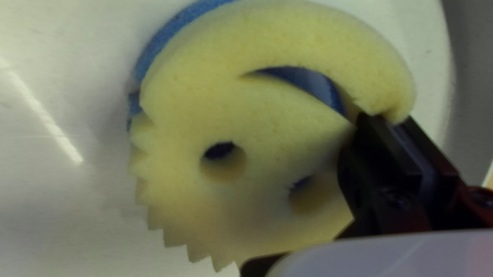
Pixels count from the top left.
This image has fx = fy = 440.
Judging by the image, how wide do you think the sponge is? ~2.9 inches
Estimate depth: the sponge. ~5.5 inches
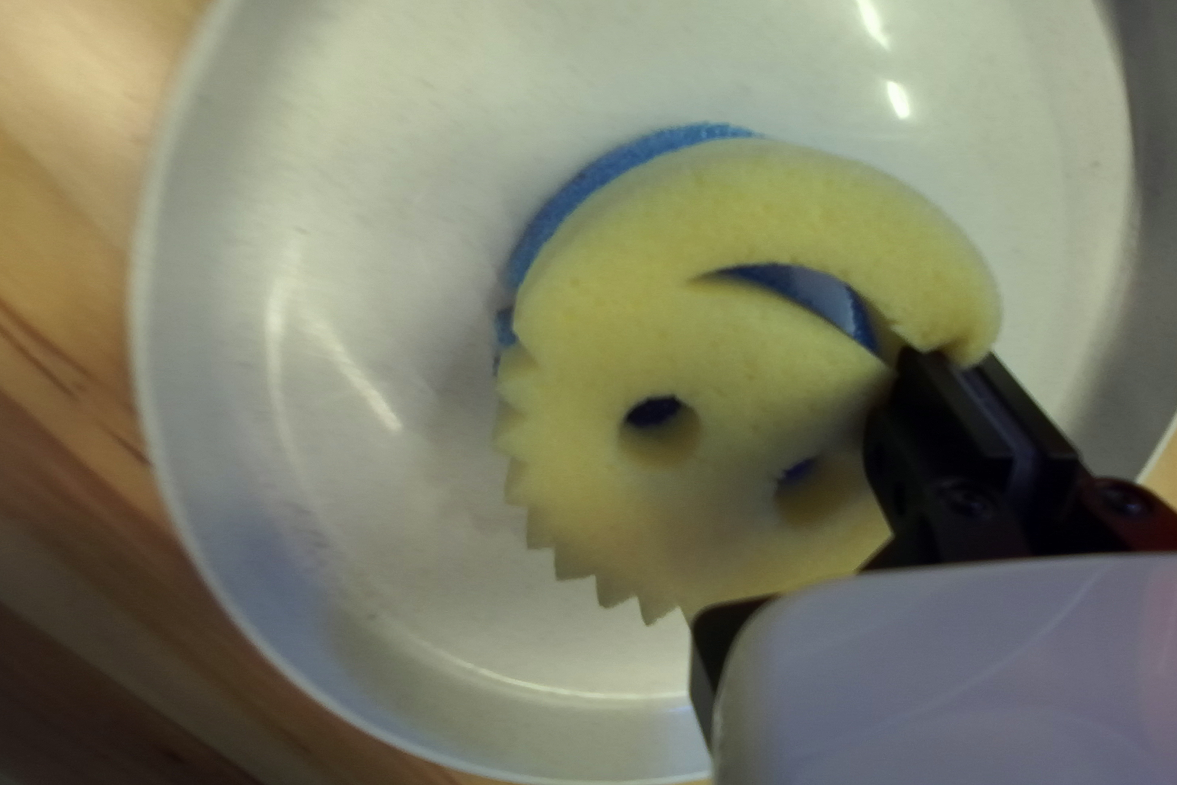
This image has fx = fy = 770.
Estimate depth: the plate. ~7.3 inches
